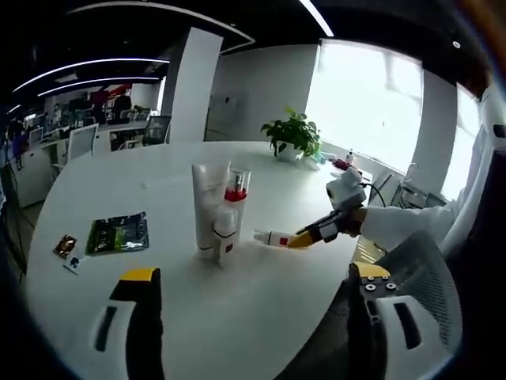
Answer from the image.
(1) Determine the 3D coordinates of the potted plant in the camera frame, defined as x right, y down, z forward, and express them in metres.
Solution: (0.241, -0.334, 0.987)
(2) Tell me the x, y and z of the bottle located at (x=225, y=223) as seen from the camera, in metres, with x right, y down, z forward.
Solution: (-0.044, 0.049, 0.236)
